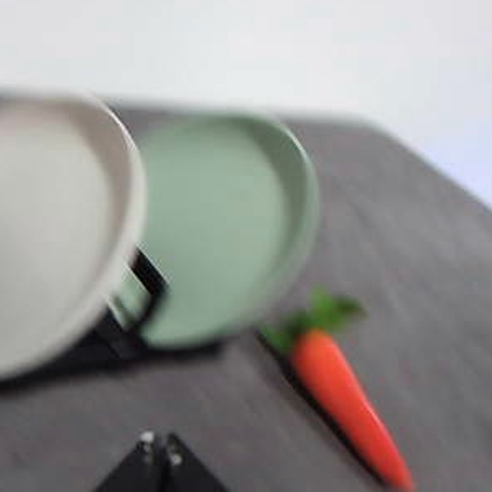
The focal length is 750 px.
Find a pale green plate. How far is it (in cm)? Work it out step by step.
Position in the image: (234, 201)
Endpoints: (227, 115), (232, 331)
Size in the image = √((232 − 227)² + (331 − 115)²) = 216 px
Physical size ≈ 17.3 cm
Depth = focal length × physical size ÷ size in the image = 750 × 17.3 ÷ 216 = 60.1 cm
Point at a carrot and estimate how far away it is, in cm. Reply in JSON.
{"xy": [303, 339], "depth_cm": 59.3}
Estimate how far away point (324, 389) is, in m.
0.566
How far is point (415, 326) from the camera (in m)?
0.725
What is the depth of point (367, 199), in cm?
93.4
